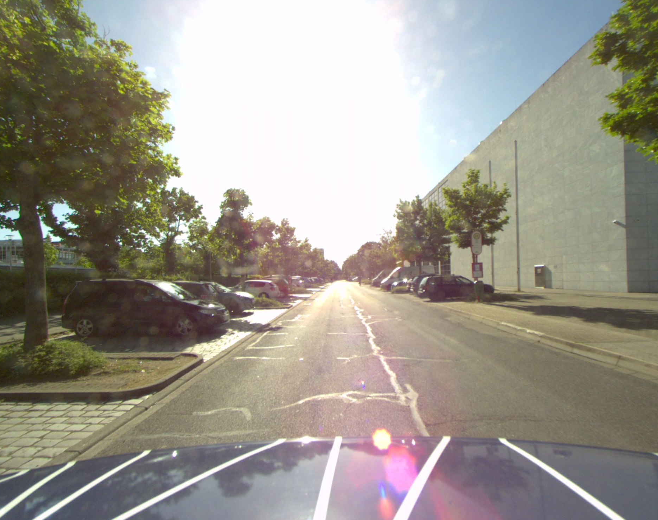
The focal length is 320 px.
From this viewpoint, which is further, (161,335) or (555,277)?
(555,277)

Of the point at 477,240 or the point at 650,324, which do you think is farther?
the point at 477,240

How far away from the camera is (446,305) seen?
15.9 meters

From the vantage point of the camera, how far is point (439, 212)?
93.0 ft

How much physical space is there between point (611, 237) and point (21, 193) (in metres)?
24.7

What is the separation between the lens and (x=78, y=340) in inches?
338

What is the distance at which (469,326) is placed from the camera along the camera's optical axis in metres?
10.1

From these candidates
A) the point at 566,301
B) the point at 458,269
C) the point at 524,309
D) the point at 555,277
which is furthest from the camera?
the point at 458,269

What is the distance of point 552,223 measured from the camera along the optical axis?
2308 cm

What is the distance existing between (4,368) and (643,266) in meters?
25.0

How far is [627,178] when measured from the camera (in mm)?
17073

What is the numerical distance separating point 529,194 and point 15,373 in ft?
101

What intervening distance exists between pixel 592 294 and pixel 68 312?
23228 mm

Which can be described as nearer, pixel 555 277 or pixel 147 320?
pixel 147 320

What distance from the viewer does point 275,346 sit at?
803 cm

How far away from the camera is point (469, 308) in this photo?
13962 mm

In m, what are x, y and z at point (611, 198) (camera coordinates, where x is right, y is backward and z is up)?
(16.19, -17.96, 3.47)

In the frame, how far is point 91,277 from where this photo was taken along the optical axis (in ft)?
53.5

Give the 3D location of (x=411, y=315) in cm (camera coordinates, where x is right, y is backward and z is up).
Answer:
(338, -1276, -229)

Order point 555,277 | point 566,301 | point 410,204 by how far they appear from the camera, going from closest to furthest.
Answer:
1. point 566,301
2. point 555,277
3. point 410,204

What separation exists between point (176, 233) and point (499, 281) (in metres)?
30.2

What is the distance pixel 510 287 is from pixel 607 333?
23439 mm

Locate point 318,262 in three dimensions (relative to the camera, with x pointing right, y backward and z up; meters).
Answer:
(-1.73, -55.20, -0.60)
